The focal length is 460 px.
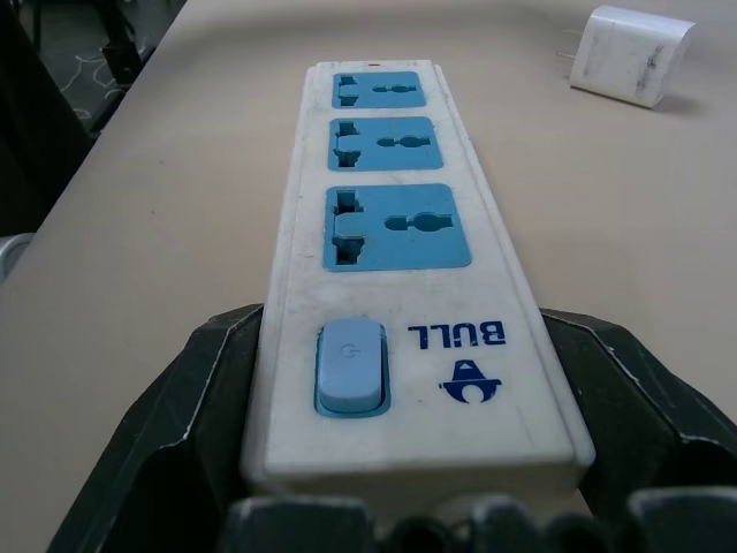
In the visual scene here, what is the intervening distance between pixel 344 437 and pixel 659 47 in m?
0.23

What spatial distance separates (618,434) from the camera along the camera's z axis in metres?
0.06

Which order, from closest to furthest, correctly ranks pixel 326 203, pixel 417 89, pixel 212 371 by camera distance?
pixel 212 371, pixel 326 203, pixel 417 89

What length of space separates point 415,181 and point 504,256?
0.113 ft

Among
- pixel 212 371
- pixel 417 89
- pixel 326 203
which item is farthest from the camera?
pixel 417 89

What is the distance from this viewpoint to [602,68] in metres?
0.22

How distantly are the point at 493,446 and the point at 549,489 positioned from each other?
1.2cm

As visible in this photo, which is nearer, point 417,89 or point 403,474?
point 403,474

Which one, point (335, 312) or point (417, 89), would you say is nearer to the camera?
point (335, 312)

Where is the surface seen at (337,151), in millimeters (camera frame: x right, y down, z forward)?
(-7, -36, 130)

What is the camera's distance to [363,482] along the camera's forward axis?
2.58 inches

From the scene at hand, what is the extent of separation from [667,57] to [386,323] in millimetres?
208

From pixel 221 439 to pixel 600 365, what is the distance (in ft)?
0.19

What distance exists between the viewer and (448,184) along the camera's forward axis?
11.8 centimetres

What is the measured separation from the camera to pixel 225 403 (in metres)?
0.07

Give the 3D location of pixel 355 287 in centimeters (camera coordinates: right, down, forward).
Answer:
(-0.2, 0.2, 8.9)

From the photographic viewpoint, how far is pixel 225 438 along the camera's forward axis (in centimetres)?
6.4

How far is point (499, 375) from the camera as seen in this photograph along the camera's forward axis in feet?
0.24

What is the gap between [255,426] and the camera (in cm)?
6.9

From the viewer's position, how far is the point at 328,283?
0.295ft

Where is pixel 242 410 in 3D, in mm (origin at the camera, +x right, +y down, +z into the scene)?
(-19, 21, 71)
